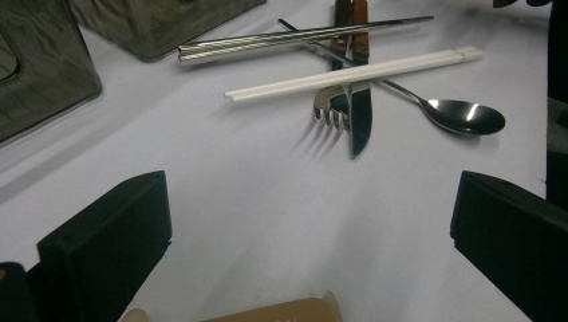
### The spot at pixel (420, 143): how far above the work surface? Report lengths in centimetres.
0.0

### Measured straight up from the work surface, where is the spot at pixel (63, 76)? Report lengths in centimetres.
2.1

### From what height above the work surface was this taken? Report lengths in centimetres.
13.5

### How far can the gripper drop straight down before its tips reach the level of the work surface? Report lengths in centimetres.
4.2

